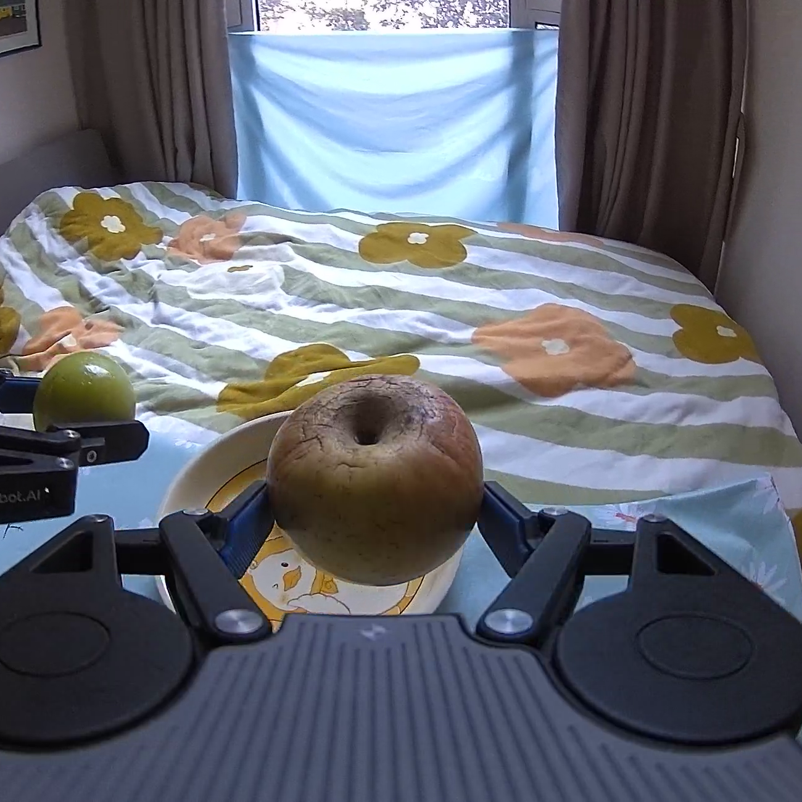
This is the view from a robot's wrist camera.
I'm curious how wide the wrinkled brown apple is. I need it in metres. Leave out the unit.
0.058

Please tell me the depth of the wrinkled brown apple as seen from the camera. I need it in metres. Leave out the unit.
0.111

